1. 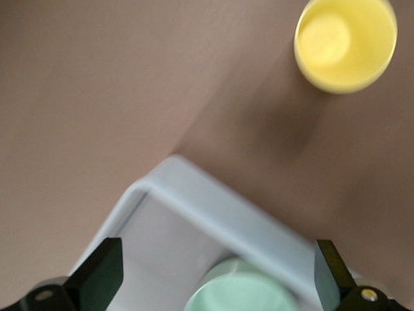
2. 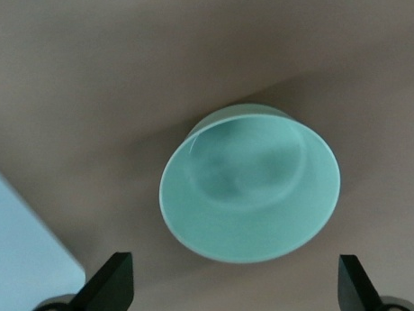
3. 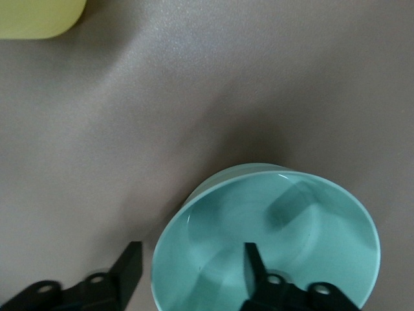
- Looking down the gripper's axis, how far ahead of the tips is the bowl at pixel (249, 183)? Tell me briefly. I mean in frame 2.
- The bowl at pixel (249, 183): 0.12 meters.
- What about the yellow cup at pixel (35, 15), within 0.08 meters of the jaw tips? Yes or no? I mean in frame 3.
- No
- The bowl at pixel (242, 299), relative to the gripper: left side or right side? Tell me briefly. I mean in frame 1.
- Going by the photo, right.
